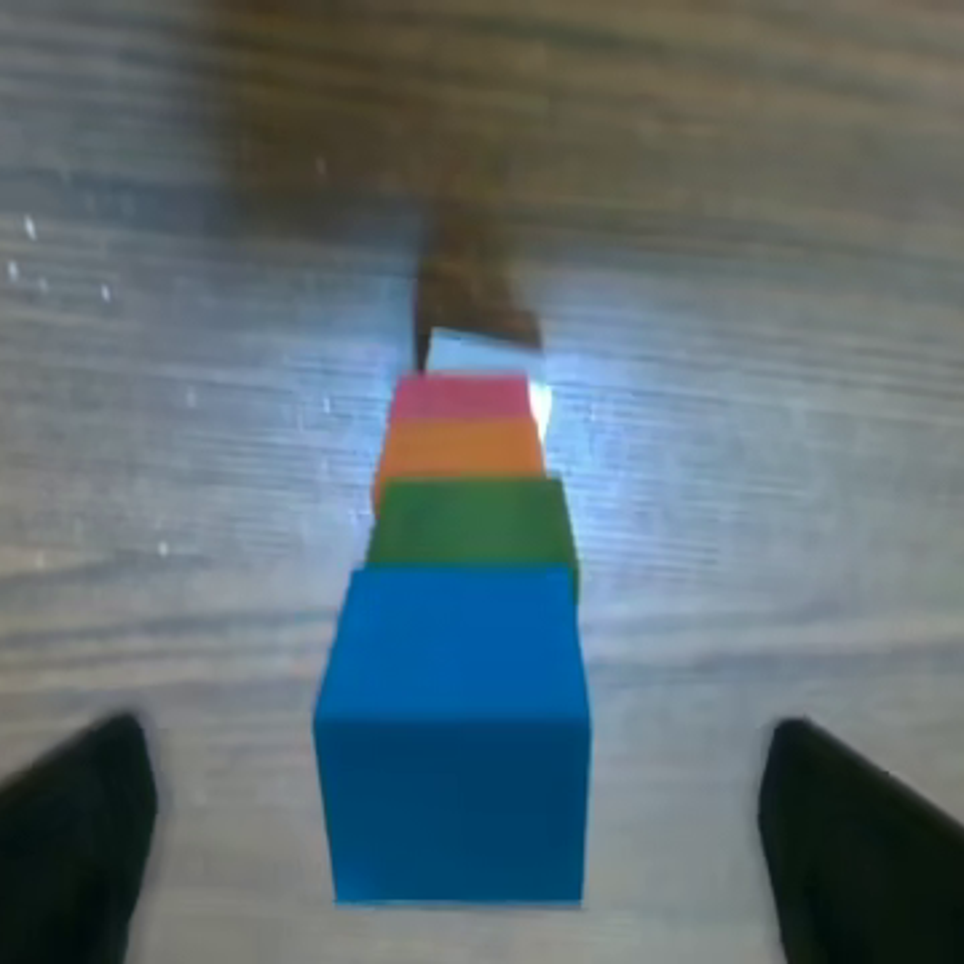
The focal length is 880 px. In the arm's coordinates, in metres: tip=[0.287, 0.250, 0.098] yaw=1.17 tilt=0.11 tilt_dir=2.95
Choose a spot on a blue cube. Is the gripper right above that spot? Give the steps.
Blue cube: at (459, 710)
Going straight down, the gripper lands at: (459, 760)
Gap right in the image ≈ 0.000 m
Gap up in the image ≈ 0.016 m
Image right, in the arm's axes = (cos(yaw), sin(yaw)) = (cos(1.17), sin(1.17)) = (0.390, 0.921)
Image up, in the arm's axes = (-sin(yaw), cos(yaw)) = (-0.921, 0.390)
Move = gap right · image right + gap up · image up = 0.000 · (0.390, 0.921) + 0.016 · (-0.921, 0.390) = (-0.015, 0.006) m
Target = tip + move = (0.287, 0.250) + (-0.015, 0.006) = (0.272, 0.256) m
Distance to move = √((-0.015)² + 0.006²) = 0.016 m
Lined up (within 0.02 m)? 0.016 < 0.02, so yes
